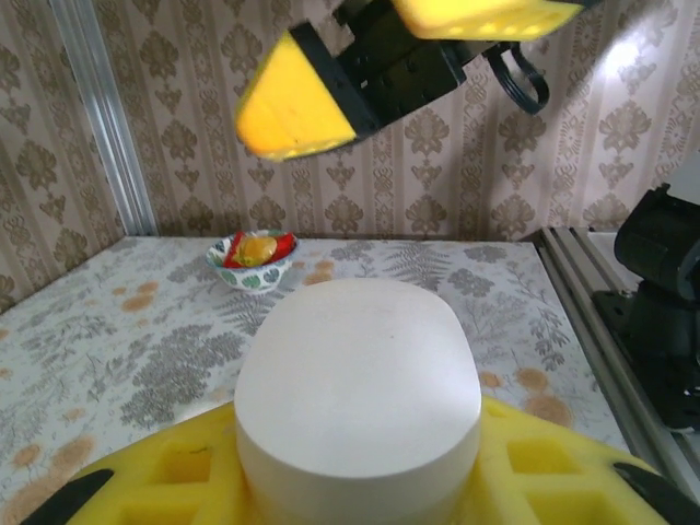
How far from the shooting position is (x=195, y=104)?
2.304 feet

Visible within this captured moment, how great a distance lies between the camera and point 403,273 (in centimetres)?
58.6

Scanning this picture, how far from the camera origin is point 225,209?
78.2cm

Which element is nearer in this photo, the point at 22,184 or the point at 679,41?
the point at 679,41

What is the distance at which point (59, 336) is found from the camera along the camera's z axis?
502mm

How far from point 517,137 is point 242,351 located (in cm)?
49.8

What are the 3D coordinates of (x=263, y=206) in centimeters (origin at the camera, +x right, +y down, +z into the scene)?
(-16.3, -10.2, 76.6)

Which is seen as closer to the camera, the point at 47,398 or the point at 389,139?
the point at 47,398

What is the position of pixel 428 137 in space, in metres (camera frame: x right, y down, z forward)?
(0.116, -0.195, 0.660)

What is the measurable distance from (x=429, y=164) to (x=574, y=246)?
0.251 m

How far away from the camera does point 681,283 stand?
0.336 meters

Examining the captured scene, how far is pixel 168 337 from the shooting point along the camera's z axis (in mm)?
486

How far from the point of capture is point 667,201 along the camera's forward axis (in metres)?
0.349

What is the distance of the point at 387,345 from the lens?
7.5 centimetres

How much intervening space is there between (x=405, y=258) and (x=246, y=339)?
264mm

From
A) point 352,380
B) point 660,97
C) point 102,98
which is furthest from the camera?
point 102,98

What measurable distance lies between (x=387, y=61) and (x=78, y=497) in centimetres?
20.0

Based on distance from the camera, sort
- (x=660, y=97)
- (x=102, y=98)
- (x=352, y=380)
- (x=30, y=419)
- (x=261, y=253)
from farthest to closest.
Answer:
(x=102, y=98), (x=660, y=97), (x=261, y=253), (x=30, y=419), (x=352, y=380)

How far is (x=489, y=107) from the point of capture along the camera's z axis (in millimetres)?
626

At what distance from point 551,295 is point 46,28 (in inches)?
31.69

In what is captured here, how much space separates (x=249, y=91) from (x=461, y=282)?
16.74 inches

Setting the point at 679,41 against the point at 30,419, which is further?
the point at 679,41

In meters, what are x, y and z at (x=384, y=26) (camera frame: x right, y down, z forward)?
(0.014, -0.108, 0.194)
